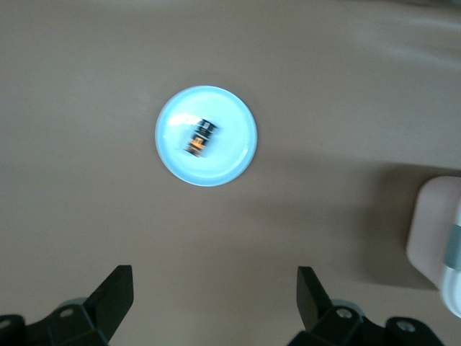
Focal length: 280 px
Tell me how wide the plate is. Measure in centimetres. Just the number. 19.1
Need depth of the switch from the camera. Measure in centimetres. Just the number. 50.1
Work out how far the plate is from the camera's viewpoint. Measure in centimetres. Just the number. 53.8
